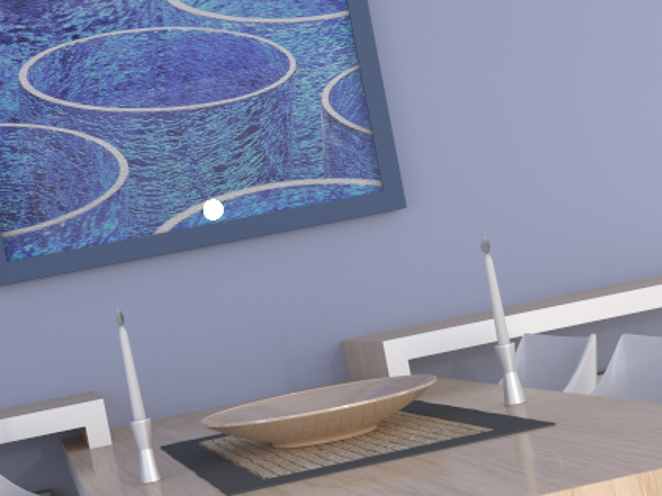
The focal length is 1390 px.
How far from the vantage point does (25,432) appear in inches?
138

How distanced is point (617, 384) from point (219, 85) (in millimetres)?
1550

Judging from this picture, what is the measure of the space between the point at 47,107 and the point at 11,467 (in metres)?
1.05

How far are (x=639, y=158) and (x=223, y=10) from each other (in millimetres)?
1382

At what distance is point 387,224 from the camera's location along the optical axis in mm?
4246

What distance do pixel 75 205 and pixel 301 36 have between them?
0.83 m

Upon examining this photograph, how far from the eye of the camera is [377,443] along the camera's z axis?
2621 millimetres

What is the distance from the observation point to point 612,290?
4.11m

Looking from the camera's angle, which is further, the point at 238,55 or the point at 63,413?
the point at 238,55

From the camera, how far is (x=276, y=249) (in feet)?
13.7

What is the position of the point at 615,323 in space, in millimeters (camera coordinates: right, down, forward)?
(878, 236, 4395)

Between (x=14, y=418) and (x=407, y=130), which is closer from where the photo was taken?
(x=14, y=418)

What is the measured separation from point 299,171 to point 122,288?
2.05ft

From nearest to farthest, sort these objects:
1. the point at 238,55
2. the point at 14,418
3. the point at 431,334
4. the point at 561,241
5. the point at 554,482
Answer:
the point at 554,482 → the point at 14,418 → the point at 431,334 → the point at 238,55 → the point at 561,241

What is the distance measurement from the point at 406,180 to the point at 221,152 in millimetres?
585

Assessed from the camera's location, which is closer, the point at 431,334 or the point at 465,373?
the point at 431,334

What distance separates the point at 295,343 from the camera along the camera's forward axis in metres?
4.16

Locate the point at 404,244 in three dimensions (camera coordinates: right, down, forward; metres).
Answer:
(0.22, -0.01, 4.26)

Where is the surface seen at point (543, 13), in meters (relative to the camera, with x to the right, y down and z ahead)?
(0.65, -0.72, 4.40)

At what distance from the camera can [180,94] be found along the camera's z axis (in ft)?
13.3

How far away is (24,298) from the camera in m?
3.98

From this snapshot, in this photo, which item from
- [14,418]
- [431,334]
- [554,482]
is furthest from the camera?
[431,334]

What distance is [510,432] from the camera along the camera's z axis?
244cm
